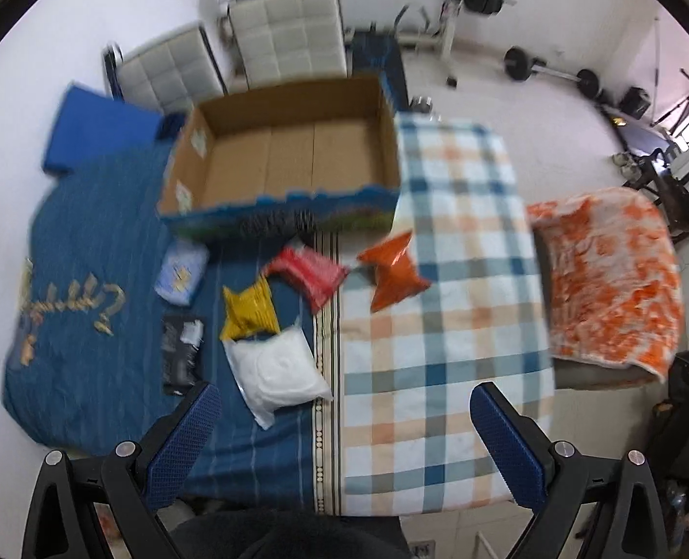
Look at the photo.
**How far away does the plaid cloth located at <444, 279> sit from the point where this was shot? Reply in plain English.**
Its depth is about 42.1 centimetres.

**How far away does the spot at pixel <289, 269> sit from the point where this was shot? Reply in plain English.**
Its depth is about 41.7 centimetres.

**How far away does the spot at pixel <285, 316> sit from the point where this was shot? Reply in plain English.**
Its depth is about 42.1 centimetres.

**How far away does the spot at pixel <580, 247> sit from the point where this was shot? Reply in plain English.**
Its depth is about 48.6 centimetres.

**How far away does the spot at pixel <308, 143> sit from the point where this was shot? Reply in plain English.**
Its depth is about 50.9 centimetres.

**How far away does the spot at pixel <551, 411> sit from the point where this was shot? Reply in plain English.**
Its depth is about 35.1 centimetres.

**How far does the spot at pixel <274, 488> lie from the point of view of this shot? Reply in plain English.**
It's roughly 34.6 centimetres from the lens.

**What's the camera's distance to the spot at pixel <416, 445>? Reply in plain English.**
The depth is 35.5 centimetres.

